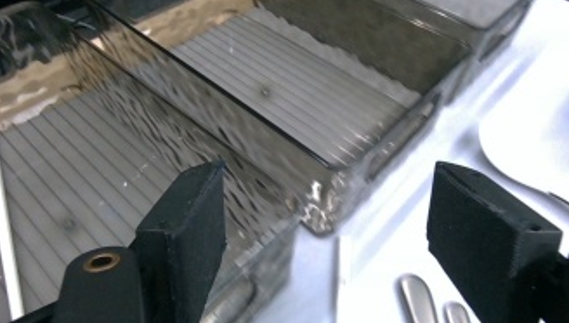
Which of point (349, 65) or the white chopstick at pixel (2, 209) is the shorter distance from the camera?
white chopstick at pixel (2, 209)

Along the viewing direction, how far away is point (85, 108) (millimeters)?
313

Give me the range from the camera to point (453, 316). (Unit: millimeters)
216

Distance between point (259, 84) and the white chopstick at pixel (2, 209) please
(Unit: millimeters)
211

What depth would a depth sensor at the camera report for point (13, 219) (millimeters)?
248

